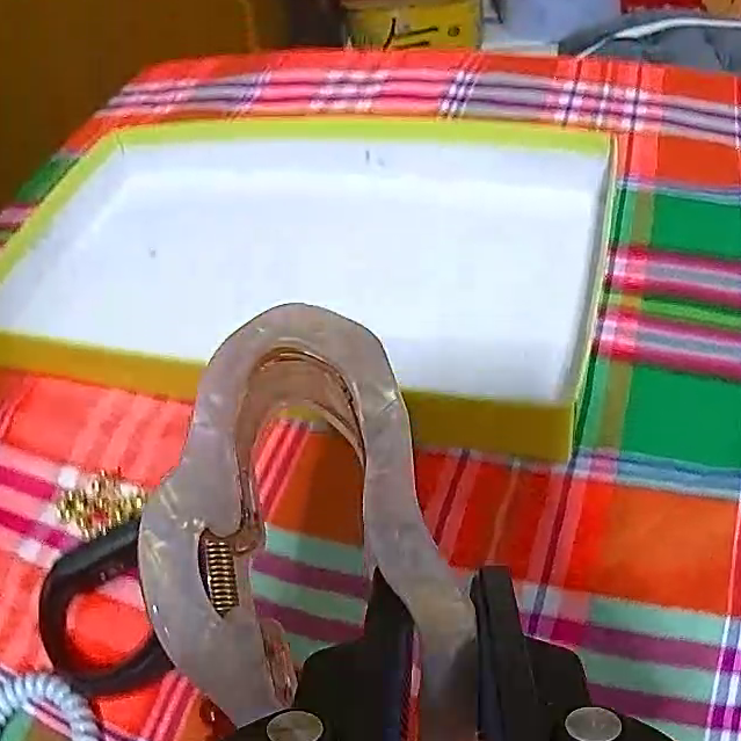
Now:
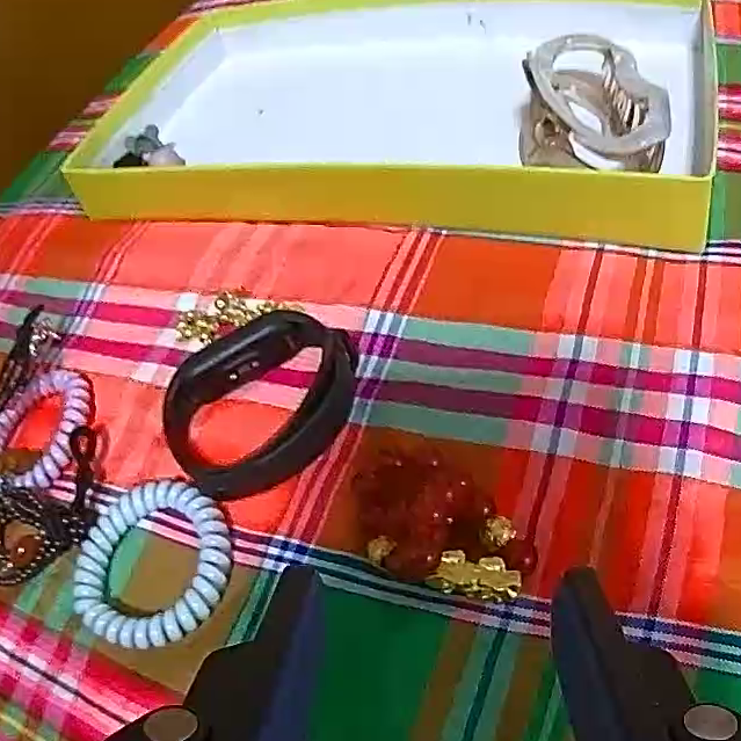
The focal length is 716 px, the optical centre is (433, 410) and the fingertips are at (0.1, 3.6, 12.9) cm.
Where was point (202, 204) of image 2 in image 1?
[86, 369]
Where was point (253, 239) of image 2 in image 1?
[132, 412]
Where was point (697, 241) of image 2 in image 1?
[563, 452]
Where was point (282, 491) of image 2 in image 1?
[145, 696]
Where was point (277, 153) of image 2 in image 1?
[156, 324]
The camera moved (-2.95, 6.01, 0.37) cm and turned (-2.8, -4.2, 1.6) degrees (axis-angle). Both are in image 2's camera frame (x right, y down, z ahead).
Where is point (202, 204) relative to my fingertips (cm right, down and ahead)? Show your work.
Match in image 1: (86, 369)
Lens distortion: too large to triangulate
Depth ~ 28.1 cm
Right of the camera ~ -9.7 cm
Down from the camera ~ -8.7 cm
From the fingertips = (right, down, depth) - fingertips = (-9.7, -8.7, 28.1) - (0.1, 3.6, 12.9) = (-9.8, -12.3, 15.2) cm
Between the fingers? no
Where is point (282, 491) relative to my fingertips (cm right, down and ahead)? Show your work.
Match in image 1: (145, 696)
Lens distortion: too large to triangulate
Depth ~ 21.1 cm
Right of the camera ~ -4.6 cm
Down from the camera ~ 2.4 cm
From the fingertips = (right, down, depth) - fingertips = (-4.6, 2.4, 21.1) - (0.1, 3.6, 12.9) = (-4.7, -1.2, 8.2) cm
Between the fingers? no
